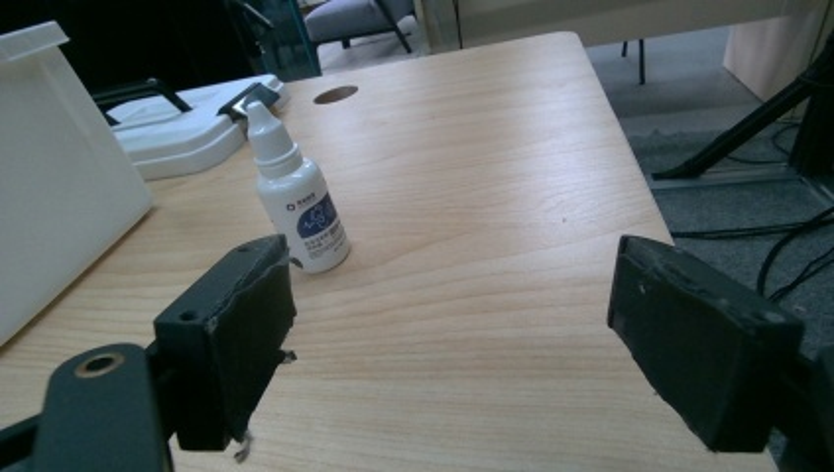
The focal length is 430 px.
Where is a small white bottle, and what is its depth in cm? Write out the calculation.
Pixel: (294, 193)
Edge pixels: (250, 104), (331, 268)
Span in the image = sqrt((331 - 250)**2 + (268 - 104)**2) = 183 px
Actual span ~ 8.3 cm
Distance = focal length * actual span / span in the image = 430 * 8.3 / 183 = 19.5 cm
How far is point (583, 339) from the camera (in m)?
0.149
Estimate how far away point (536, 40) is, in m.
0.452
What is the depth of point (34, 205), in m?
0.235
